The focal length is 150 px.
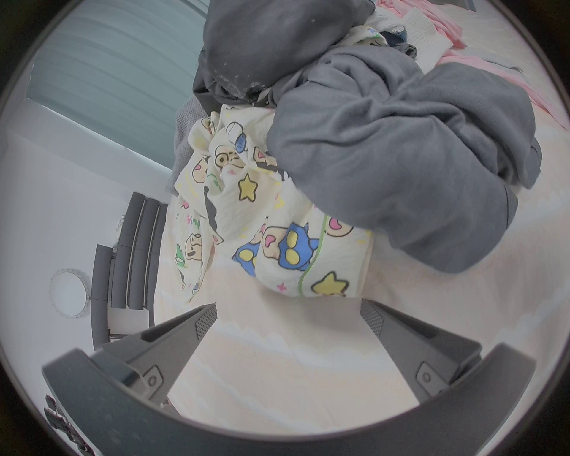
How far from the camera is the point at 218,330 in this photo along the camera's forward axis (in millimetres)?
150

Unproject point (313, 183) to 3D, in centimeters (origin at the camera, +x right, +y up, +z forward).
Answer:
(1.9, 2.9, 9.7)

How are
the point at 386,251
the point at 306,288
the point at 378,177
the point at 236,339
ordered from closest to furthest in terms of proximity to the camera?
the point at 378,177, the point at 386,251, the point at 306,288, the point at 236,339

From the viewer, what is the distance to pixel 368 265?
0.092 m

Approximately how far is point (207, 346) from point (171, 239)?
265 millimetres

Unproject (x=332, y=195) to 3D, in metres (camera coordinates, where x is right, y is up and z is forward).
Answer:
(0.030, 0.020, 0.091)

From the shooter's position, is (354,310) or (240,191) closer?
(354,310)

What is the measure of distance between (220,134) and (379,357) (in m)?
0.226

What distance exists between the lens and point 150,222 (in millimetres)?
1353

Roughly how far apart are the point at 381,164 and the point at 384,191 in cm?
1.4

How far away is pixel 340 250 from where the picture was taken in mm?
101

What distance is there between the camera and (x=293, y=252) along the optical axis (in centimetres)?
11.6

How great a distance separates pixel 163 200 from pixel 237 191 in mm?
1996

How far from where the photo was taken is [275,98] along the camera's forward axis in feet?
0.331

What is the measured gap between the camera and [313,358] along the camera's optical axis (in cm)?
9.2

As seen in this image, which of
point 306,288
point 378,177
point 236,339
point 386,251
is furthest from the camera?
point 236,339

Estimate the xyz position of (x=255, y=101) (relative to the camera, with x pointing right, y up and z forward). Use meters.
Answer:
(-0.026, 0.113, 0.112)

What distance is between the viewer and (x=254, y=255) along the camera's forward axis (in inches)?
5.07

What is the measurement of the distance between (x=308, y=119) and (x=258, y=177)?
5.8 centimetres

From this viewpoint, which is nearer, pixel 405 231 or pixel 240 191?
pixel 405 231

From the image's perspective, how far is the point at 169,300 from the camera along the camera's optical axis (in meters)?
0.247

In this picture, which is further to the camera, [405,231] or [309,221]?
[309,221]

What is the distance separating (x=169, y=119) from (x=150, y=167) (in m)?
0.677
